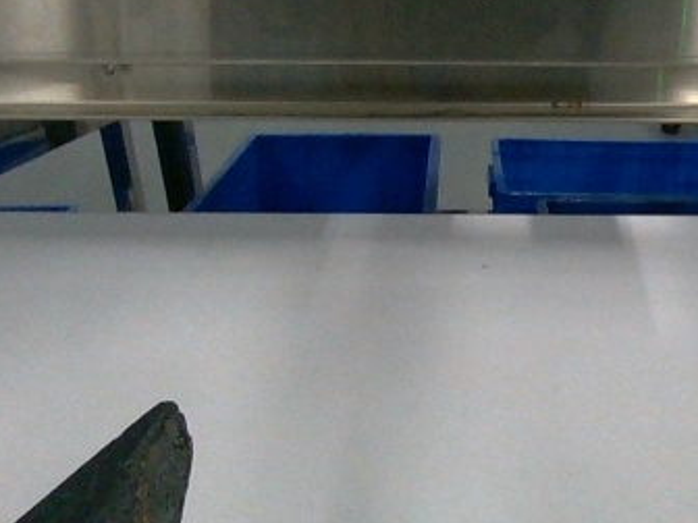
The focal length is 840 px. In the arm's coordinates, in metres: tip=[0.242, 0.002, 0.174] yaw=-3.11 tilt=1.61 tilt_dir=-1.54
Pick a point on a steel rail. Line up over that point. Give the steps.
Steel rail: pixel (449, 15)
Where the gripper would land: below the image
Offset right in the image: about -0.018 m
Offset up in the image: about 0.356 m
Image right, in the arm's axes = (cos(yaw), sin(yaw)) = (cos(-3.11), sin(-3.11)) = (-1.000, -0.032)
Image up, in the arm's axes = (-sin(yaw), cos(yaw)) = (0.032, -1.000)
Move = offset right * image right + offset up * image up = -0.018 * (-1.000, -0.032) + 0.356 * (0.032, -1.000) = (0.029, -0.355) m
Goal = tip + move = (0.242, 0.002) + (0.029, -0.355) = (0.271, -0.353) m
Length of the move = sqrt(0.029^2 + (-0.355)^2) = 0.356 m
Lined up already (within 0.02 m)? 0.356 >= 0.02, so no
